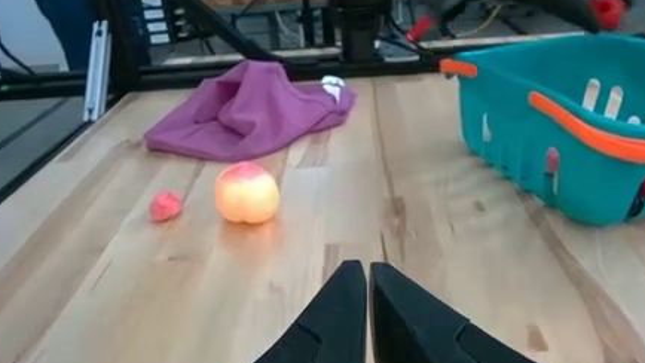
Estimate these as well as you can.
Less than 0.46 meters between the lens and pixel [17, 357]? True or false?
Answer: True.
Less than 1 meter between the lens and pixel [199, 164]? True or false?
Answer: True.
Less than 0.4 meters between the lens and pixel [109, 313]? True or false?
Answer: True.
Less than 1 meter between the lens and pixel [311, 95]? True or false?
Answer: True.
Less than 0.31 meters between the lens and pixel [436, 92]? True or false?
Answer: False.
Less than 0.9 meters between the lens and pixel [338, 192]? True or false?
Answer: True.
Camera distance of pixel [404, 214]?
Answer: I'd say 0.40 meters.
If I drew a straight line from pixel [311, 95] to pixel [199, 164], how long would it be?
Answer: Approximately 0.17 meters.
